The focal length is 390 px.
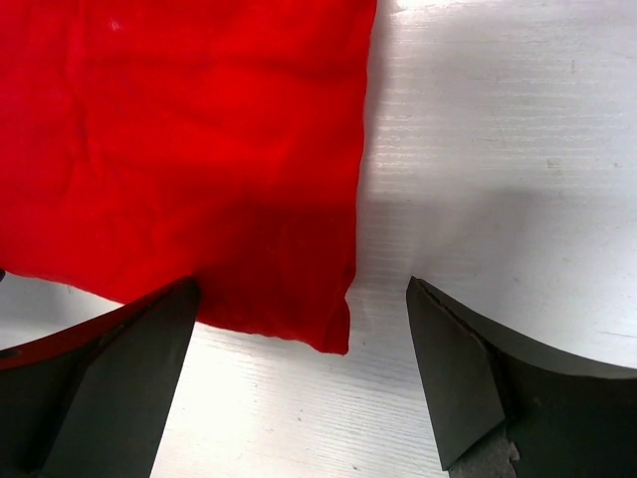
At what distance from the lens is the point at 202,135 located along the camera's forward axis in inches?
4.94

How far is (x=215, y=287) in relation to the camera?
148 millimetres

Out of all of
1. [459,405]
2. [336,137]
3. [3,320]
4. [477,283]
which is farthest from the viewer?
[3,320]

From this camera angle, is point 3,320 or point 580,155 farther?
point 3,320

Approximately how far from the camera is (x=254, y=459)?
0.244 meters

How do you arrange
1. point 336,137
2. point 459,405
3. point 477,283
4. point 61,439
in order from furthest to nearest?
point 477,283
point 336,137
point 459,405
point 61,439

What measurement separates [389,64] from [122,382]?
0.112 meters

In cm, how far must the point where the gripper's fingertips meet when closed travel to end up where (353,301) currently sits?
2.5

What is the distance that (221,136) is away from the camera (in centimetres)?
12.4

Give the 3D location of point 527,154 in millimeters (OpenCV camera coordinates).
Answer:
(63, -27, 116)

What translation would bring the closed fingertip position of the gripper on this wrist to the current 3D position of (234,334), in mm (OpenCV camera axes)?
(-35, 27, 42)

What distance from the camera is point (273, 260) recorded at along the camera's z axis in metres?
0.138

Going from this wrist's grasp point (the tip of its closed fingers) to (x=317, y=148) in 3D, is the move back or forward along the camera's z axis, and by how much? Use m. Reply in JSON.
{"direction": "back", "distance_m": 0.029}

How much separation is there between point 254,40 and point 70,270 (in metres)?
0.123

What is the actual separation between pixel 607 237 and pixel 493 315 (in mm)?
46

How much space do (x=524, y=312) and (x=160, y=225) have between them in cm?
13.7

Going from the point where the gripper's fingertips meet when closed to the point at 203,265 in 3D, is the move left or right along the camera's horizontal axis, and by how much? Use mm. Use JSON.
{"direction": "left", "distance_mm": 37}

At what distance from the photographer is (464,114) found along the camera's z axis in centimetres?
11.6

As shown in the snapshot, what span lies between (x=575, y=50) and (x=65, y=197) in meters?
0.174

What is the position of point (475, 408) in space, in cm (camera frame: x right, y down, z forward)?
(3.5, 3.7, 8.7)

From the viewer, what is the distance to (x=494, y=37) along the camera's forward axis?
10.4 cm

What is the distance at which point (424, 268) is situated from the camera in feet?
0.474

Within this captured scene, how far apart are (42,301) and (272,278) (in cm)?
16.8

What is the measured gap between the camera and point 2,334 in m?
0.256

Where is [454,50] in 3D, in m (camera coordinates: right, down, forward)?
(0.038, -0.055, 0.108)

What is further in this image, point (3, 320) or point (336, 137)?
point (3, 320)
